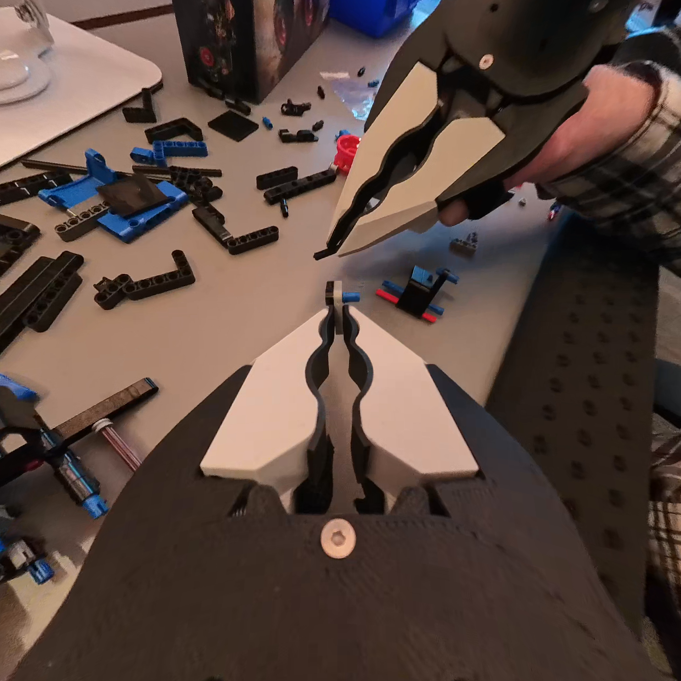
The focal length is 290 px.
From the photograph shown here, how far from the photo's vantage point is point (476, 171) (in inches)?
5.61

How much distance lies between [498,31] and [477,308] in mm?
154

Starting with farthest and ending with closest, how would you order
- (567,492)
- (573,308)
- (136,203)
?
(573,308) > (136,203) > (567,492)

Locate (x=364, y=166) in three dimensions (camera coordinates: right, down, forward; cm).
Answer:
(1.4, -10.0, 16.4)

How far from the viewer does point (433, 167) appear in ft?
0.49

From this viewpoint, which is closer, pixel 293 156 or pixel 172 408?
pixel 172 408

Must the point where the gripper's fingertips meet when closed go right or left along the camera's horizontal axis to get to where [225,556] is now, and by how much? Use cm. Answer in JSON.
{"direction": "left", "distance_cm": 1.9}

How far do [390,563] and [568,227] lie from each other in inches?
13.38

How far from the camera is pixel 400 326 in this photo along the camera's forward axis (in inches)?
8.03

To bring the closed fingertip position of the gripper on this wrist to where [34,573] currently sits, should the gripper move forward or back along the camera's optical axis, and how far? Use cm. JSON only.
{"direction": "back", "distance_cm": 4.5}

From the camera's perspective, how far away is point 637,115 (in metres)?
0.17

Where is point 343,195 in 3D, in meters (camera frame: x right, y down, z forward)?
(0.002, -0.086, 0.170)

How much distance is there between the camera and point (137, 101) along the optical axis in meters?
0.26

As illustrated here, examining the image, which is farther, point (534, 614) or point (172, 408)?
point (172, 408)

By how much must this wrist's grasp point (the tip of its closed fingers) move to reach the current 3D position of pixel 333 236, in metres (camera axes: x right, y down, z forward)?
(-0.004, -0.049, 0.025)

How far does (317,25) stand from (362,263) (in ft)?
1.23

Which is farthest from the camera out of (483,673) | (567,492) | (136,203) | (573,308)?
(573,308)

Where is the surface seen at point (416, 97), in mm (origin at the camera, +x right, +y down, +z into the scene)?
(40, -128, 151)

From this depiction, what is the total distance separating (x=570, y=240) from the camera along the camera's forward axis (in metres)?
0.26

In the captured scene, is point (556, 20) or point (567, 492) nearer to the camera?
point (556, 20)

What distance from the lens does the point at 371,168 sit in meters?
0.16

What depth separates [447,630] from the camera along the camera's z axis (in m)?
0.04

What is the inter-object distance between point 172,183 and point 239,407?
0.22 m

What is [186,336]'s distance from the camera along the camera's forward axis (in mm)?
171

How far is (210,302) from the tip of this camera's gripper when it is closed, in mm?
91

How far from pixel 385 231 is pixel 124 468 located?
18.2 centimetres

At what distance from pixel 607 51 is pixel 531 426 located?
0.592ft
